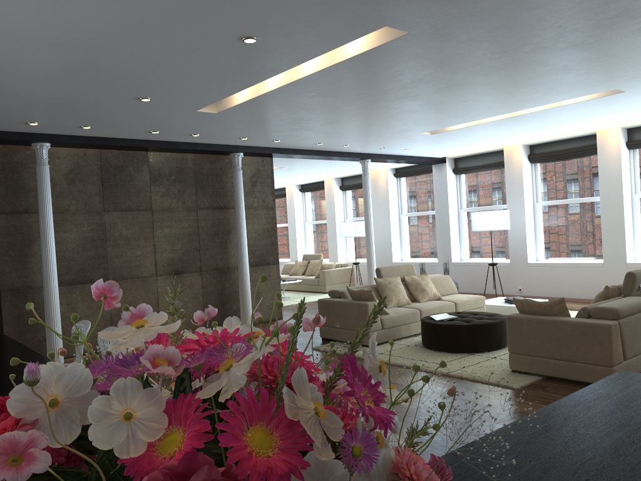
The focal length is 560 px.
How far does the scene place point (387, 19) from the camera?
3.95 meters

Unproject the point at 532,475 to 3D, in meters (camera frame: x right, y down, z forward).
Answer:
(0.48, 0.53, 1.26)

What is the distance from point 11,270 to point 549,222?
932 cm

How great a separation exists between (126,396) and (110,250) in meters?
8.15

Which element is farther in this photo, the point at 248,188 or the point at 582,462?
the point at 248,188

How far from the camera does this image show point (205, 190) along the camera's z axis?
9.01 meters

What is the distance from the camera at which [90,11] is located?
11.5 ft

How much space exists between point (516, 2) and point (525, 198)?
7733 mm

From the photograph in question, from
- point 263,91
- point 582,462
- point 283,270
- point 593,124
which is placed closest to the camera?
point 582,462

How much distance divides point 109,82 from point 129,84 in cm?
17

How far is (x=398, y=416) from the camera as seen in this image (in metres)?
4.48

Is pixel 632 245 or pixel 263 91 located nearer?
pixel 263 91

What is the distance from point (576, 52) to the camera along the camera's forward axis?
198 inches

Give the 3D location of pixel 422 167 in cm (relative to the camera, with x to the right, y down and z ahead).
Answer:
(244, -174, 1322)

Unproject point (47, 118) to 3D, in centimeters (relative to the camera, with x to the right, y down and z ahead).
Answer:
(-311, -138, 631)

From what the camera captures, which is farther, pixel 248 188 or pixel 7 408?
pixel 248 188

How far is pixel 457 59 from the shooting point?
16.4ft

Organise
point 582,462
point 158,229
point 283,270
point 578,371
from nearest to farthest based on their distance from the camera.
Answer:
point 582,462, point 578,371, point 158,229, point 283,270

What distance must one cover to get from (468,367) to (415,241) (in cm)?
794

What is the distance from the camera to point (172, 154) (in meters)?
8.67

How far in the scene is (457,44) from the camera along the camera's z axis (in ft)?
15.0

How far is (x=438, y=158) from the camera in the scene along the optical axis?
1217 centimetres

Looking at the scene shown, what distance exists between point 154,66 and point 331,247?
11.1m
